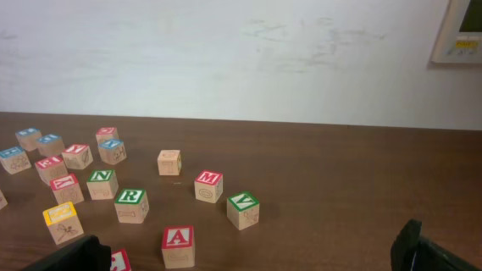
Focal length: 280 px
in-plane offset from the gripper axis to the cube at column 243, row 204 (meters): right by 0.007 and down by 0.122
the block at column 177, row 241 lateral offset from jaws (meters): left by 0.061
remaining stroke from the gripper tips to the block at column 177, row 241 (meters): 0.143
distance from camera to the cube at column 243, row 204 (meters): 0.328
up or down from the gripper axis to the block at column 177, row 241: down
